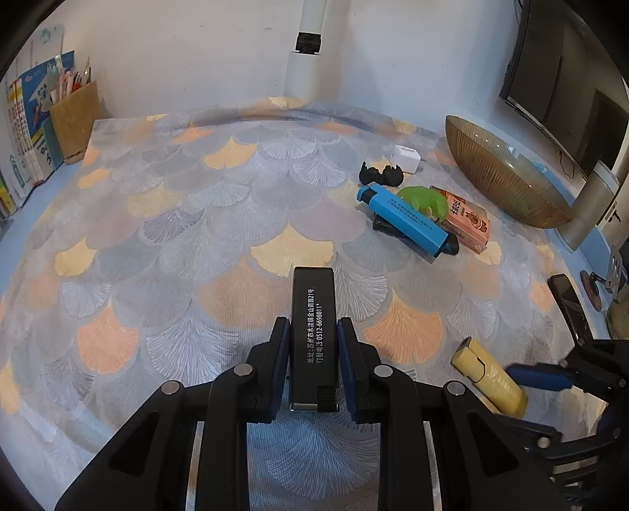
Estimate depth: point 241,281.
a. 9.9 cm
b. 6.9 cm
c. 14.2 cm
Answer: c
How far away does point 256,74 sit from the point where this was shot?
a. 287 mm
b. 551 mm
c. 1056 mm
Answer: a
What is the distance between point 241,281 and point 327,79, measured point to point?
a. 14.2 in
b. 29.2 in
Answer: a
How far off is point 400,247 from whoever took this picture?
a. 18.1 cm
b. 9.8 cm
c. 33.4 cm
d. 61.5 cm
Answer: a
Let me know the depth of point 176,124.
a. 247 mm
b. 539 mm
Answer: a
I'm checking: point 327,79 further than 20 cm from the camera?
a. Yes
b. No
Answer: a
